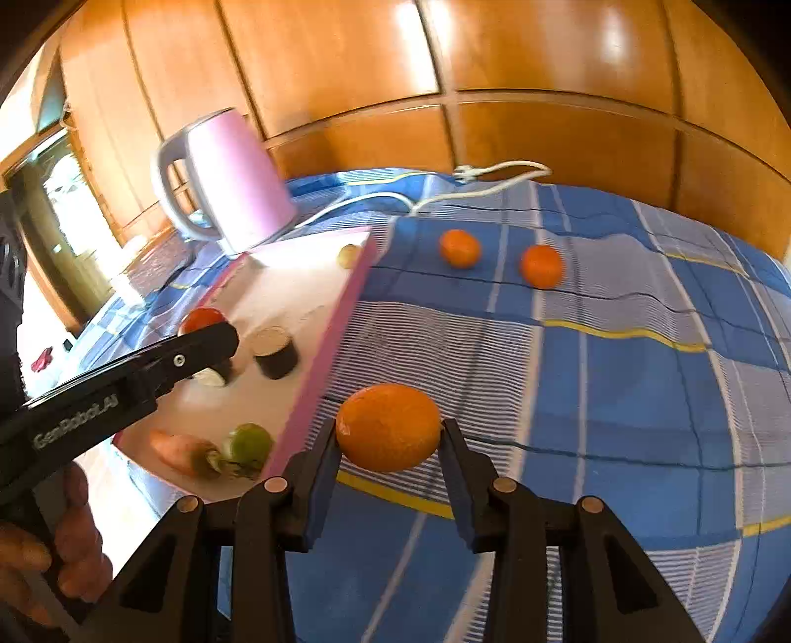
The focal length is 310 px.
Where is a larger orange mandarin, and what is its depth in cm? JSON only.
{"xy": [388, 427], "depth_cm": 9.9}
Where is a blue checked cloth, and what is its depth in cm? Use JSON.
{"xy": [636, 385], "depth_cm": 15.6}
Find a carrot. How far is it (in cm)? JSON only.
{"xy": [193, 456], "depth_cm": 15.8}
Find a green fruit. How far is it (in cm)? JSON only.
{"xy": [248, 445], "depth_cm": 15.9}
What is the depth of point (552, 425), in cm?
15.8
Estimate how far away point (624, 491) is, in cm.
11.5
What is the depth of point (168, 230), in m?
0.498
